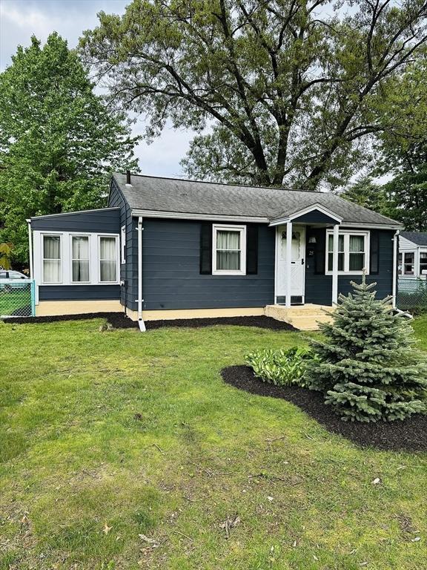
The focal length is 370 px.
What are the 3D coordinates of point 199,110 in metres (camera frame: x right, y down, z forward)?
(-0.76, -9.68, 20.34)

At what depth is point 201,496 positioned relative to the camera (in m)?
2.35

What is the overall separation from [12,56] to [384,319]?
80.0 feet

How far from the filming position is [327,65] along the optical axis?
18.3 metres

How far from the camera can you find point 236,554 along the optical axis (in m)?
1.89

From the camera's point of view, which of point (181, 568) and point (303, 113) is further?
point (303, 113)

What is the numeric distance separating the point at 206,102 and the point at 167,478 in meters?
20.3

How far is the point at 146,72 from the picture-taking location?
18.7 metres

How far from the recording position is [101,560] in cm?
185

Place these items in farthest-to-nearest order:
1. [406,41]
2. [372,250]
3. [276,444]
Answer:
[406,41], [372,250], [276,444]

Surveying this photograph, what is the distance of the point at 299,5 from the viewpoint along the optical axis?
53.9 ft

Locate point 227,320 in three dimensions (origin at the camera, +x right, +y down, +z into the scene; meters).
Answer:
(0.37, 0.91, 9.40)

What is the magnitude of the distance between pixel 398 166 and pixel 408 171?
2.48 ft

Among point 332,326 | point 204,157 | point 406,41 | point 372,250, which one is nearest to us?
point 332,326

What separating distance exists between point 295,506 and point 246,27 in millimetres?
20683

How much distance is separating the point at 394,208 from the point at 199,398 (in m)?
23.7

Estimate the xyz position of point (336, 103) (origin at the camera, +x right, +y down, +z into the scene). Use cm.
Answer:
(645, -953, 1920)

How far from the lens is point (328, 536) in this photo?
6.61 feet

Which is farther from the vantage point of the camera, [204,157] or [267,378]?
[204,157]

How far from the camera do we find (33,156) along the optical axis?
18078mm

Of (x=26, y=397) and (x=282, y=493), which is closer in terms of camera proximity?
(x=282, y=493)

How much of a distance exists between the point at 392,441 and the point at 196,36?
773 inches

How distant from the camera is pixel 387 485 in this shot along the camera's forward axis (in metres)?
2.48
